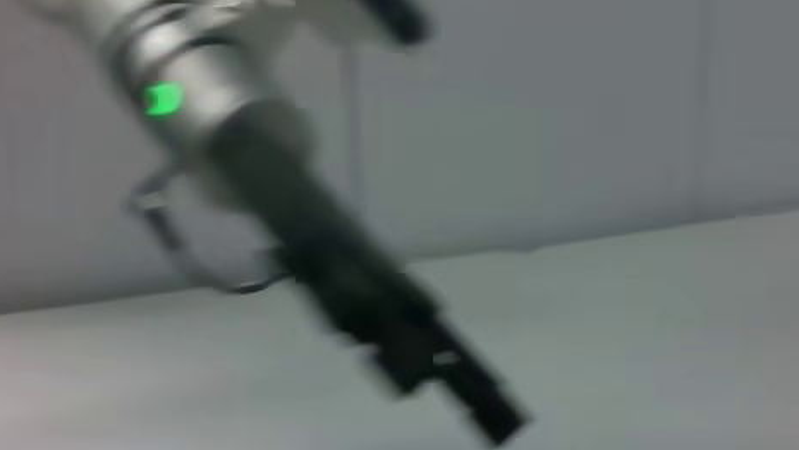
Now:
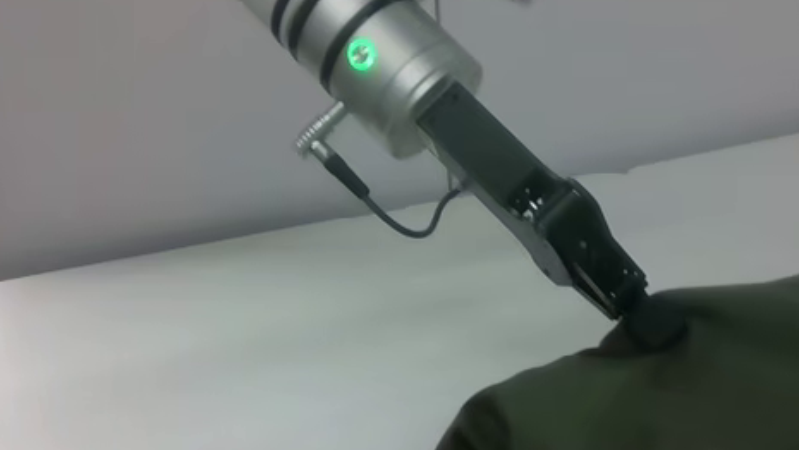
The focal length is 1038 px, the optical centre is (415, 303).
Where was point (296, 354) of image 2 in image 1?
[201, 413]
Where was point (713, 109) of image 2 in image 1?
[607, 195]
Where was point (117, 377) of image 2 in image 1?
[16, 431]
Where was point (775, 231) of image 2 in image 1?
[662, 311]
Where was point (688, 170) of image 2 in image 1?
[582, 252]
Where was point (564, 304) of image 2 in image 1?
hidden
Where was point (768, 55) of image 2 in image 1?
[658, 149]
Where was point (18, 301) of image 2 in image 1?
out of view
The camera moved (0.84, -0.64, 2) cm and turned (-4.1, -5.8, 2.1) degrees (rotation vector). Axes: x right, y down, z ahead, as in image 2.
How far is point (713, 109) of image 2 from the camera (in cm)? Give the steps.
Match in image 1: (607, 195)
Lens distortion: small
Without the rotation = (607, 195) rotated by (4.1, 5.8, -2.1) degrees = (715, 106)
Shift in y = 106 - 109 = -3 px, too small to triangulate
Depth ≈ 100.4 cm
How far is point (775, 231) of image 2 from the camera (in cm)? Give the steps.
Match in image 1: (662, 311)
Lens distortion: small
Without the rotation = (662, 311) rotated by (4.1, 5.8, -2.1) degrees = (776, 224)
Shift in y = 224 - 231 = -7 px, too small to triangulate
Depth ≈ 78.6 cm
